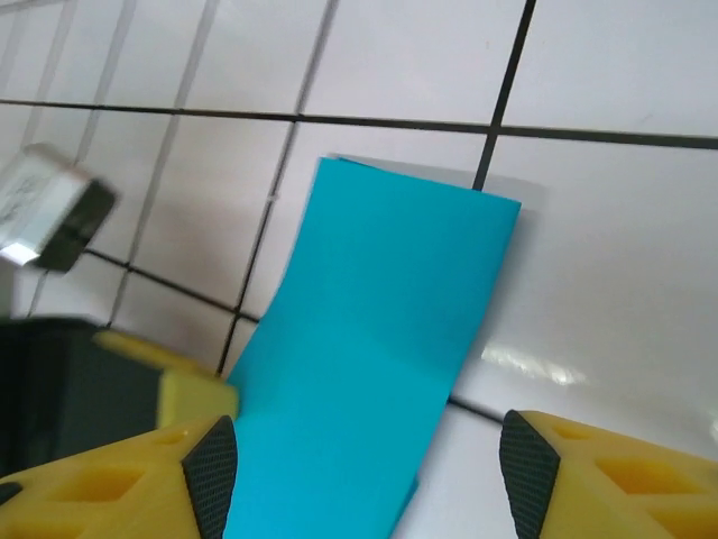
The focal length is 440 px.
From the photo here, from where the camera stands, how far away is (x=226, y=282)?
223 mm

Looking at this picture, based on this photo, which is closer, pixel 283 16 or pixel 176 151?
pixel 283 16

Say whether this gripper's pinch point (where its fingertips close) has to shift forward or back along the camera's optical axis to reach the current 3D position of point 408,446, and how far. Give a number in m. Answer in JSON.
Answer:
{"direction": "forward", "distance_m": 0.065}

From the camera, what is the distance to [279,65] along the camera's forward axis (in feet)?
0.756

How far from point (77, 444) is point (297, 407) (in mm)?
81

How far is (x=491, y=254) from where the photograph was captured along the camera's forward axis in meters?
0.155

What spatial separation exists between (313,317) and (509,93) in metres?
0.117

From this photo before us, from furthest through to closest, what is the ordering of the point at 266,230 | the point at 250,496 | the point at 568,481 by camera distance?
1. the point at 266,230
2. the point at 250,496
3. the point at 568,481

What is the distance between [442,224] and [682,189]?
74 mm

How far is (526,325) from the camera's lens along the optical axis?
0.147m

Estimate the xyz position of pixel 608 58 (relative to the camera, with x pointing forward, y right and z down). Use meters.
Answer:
(0.148, 0.084, -0.073)

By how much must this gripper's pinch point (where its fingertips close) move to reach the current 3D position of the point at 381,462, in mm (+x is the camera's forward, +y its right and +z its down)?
(69, 6, 35)

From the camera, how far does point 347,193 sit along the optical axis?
0.191 metres

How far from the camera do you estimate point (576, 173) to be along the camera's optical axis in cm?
14.7

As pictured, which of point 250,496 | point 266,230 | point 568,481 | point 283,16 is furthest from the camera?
point 283,16

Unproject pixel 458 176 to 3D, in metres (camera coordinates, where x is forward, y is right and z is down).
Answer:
(0.169, 0.038, -0.037)

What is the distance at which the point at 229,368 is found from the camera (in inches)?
8.34

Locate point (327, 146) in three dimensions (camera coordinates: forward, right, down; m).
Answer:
(0.205, -0.015, -0.059)

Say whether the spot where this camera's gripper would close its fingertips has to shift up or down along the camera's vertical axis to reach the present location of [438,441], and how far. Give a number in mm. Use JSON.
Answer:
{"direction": "down", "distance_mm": 25}

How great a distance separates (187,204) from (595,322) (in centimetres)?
21.1

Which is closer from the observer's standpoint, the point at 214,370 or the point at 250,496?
the point at 250,496

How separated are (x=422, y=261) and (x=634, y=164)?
76 millimetres

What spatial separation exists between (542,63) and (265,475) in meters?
0.196

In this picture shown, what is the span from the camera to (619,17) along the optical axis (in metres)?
0.148

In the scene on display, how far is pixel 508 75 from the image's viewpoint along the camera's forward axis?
165 millimetres

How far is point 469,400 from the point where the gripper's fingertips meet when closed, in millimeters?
70

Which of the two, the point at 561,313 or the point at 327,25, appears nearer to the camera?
the point at 561,313
